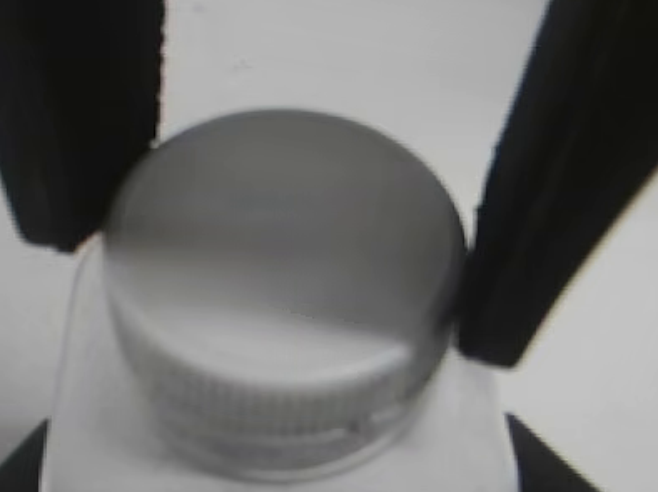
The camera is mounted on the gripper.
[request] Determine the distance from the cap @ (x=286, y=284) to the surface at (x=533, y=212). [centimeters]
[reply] ~2.3 centimeters
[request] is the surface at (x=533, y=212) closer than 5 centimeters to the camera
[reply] no
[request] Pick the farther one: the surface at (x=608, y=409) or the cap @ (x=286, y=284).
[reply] the surface at (x=608, y=409)
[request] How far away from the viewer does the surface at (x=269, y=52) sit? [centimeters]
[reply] ~26.1 centimeters
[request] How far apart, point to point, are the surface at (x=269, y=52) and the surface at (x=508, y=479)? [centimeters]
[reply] ~19.2 centimeters
